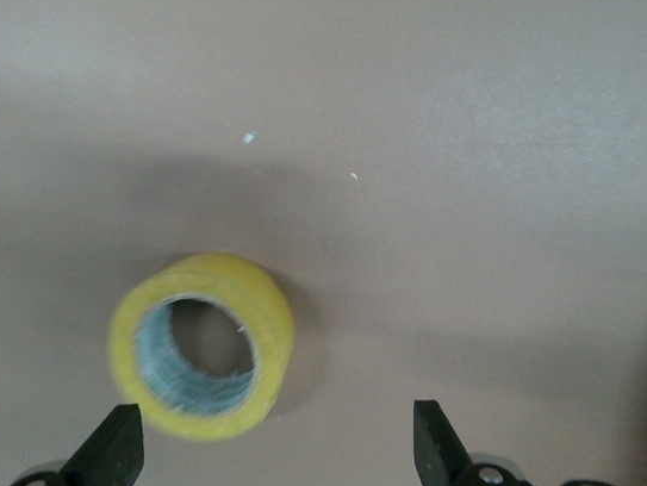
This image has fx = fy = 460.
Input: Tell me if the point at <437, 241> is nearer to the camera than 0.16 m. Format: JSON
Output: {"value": false}
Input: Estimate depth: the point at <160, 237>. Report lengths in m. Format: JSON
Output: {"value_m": 0.304}
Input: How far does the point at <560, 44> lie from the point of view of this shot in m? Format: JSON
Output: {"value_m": 0.262}
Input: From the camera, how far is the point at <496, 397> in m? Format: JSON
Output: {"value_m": 0.306}
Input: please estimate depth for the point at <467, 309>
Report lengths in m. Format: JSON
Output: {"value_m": 0.297}
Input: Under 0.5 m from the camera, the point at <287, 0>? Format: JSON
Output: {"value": true}
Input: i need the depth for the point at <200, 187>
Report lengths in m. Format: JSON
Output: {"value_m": 0.295}
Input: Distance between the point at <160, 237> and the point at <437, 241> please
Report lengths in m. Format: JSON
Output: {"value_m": 0.180}
